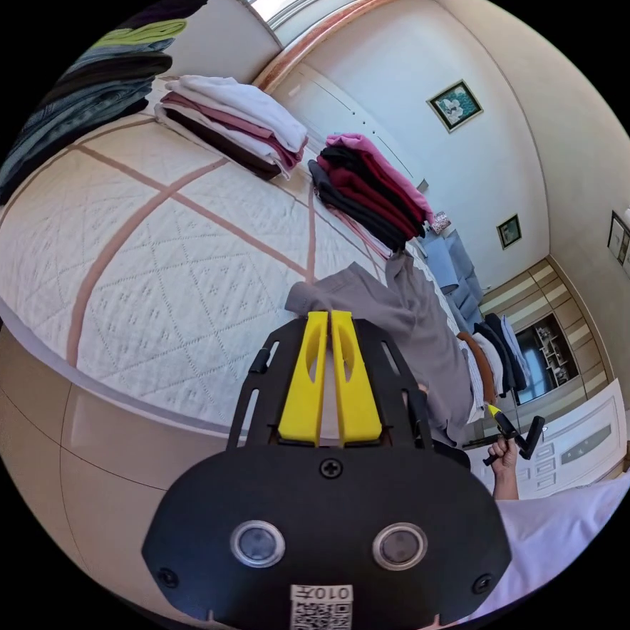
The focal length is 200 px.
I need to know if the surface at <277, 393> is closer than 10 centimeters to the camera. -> yes
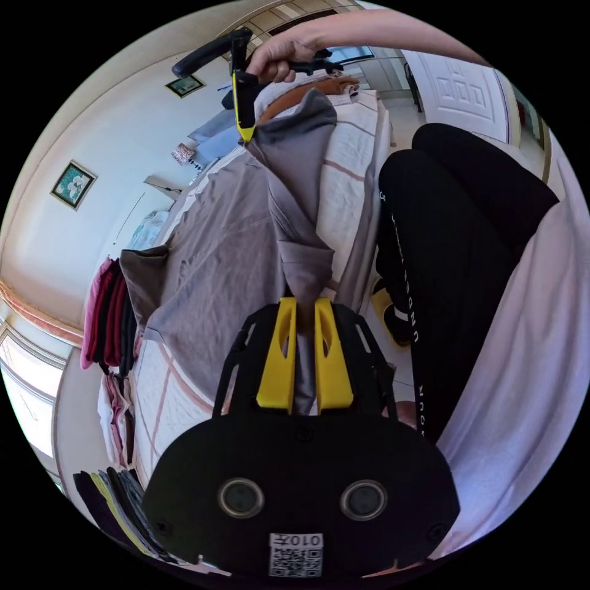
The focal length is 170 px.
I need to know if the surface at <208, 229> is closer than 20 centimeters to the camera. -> no
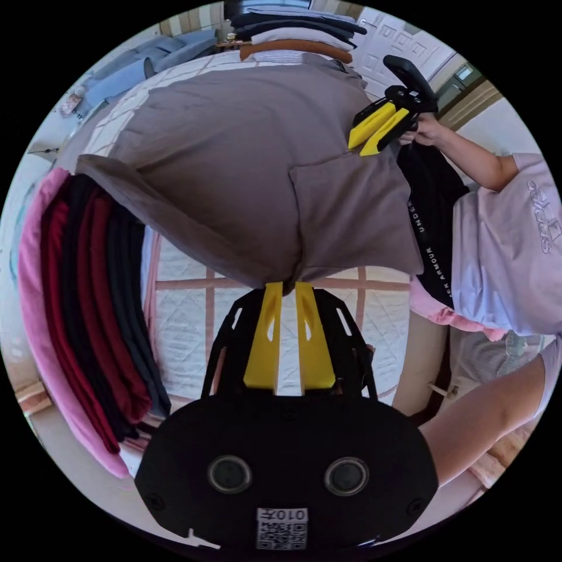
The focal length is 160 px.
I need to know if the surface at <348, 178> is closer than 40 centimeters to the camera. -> yes
